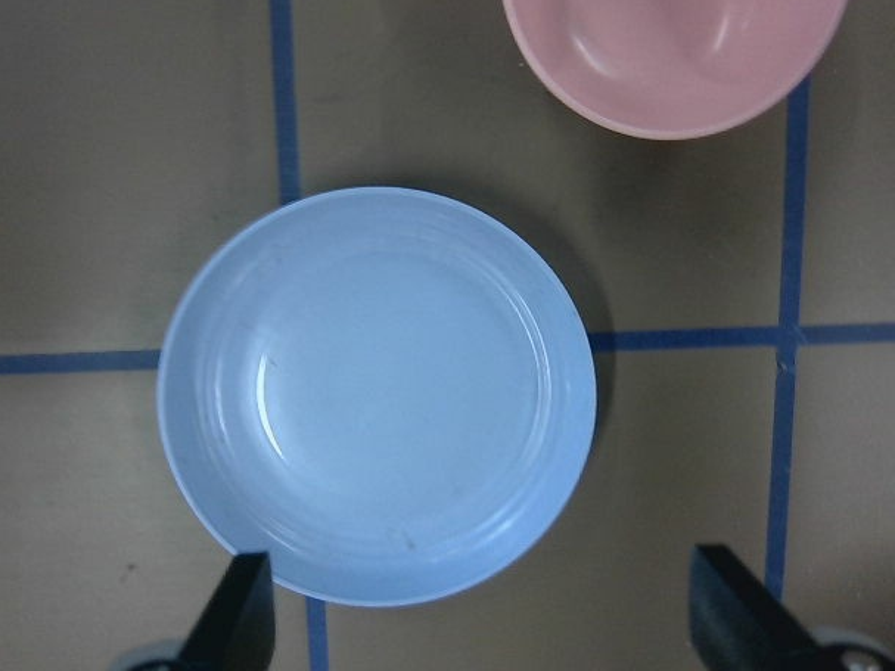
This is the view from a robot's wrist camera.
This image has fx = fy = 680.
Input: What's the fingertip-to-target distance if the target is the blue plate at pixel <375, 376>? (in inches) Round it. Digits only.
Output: 7
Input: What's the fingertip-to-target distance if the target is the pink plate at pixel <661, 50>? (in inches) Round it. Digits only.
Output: 10
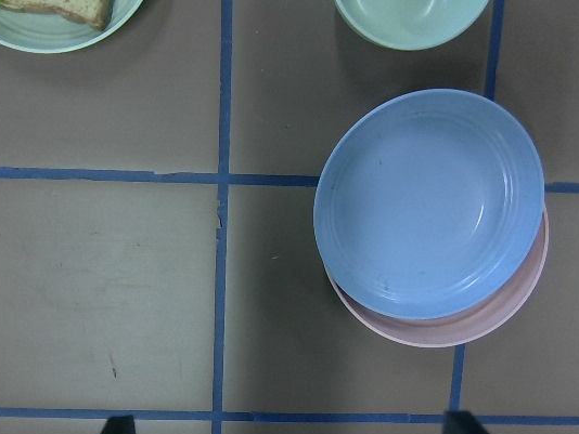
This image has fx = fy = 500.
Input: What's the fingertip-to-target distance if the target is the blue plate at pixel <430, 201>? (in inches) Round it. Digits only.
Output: 14
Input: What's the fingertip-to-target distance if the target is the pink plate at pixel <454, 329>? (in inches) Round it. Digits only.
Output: 15
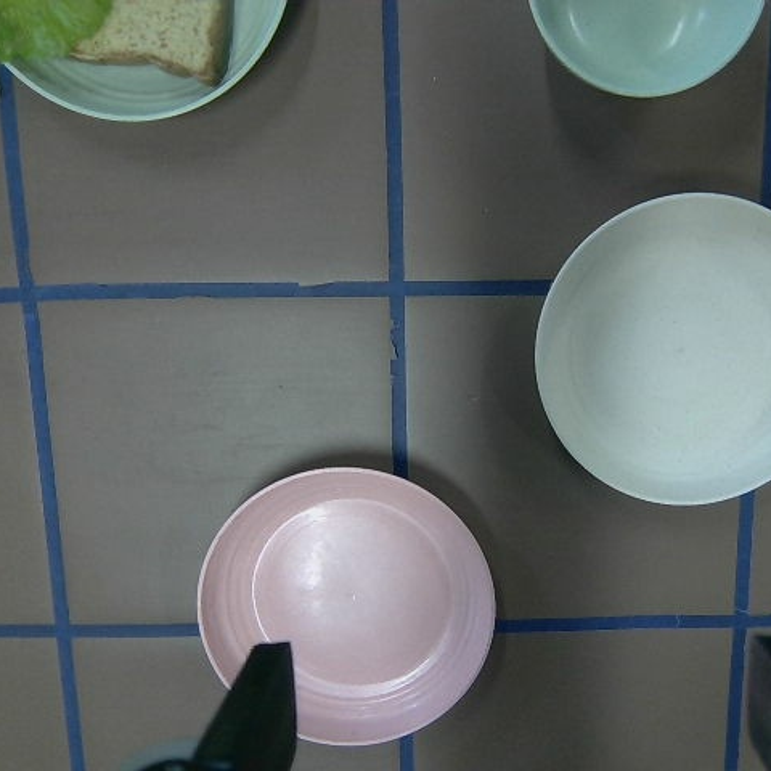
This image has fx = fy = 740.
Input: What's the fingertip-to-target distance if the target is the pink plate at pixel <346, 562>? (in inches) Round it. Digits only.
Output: 15
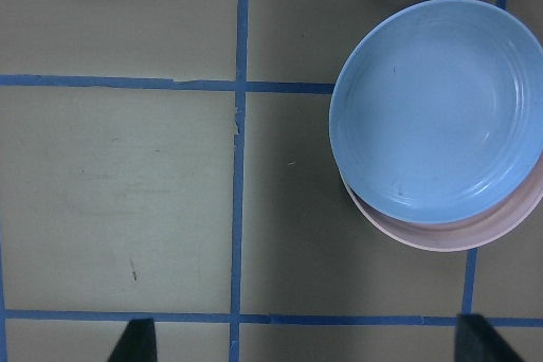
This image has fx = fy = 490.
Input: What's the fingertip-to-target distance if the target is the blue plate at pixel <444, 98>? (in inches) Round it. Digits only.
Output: 14
